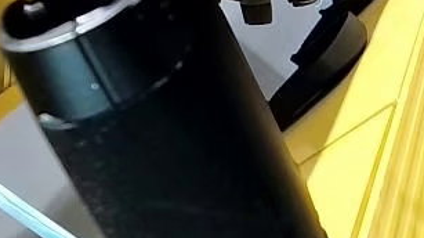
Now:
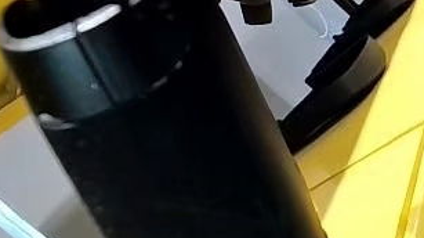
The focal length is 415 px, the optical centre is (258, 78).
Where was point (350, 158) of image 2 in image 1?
[328, 137]
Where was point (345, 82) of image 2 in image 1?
[327, 61]
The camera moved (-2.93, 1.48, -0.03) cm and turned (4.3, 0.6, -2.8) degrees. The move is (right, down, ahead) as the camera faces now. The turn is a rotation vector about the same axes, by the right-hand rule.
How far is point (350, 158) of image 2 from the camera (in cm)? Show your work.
In image 1: (328, 137)
Lens distortion: small
With the camera's turn undone = (328, 137) rotated by (-4.3, -0.6, 2.8) degrees = (321, 172)
Shift in x = 321 - 350 = -29 px
Pixels from centre = 321 - 258 = 63 px
Depth = (focal length * move right - pixels from centre * move ahead) / shift = (415 * (-2.93) - 63 * (-0.03)) / (-29) = (-1215.95 - (-1.89)) / (-29) = -1214.06 / (-29) = 41.9 cm
